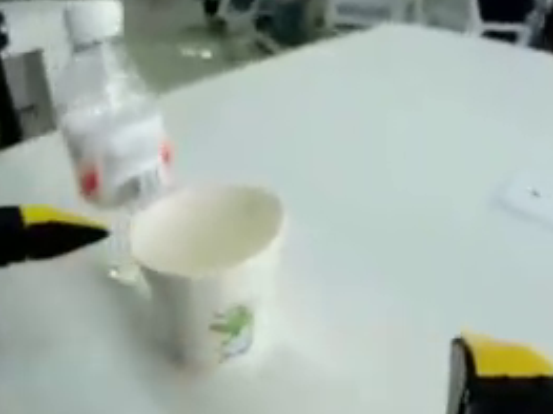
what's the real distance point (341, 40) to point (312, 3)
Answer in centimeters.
Just about 270.5 centimeters.
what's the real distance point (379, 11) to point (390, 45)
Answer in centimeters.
Just about 201.5 centimeters.
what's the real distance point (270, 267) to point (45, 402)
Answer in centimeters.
Just about 13.8 centimeters.
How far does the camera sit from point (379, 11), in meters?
2.522 meters, roughly.
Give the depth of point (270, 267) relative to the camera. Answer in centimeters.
Estimated at 19.4 centimeters.
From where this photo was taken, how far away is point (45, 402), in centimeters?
Depth: 19.6 centimeters.
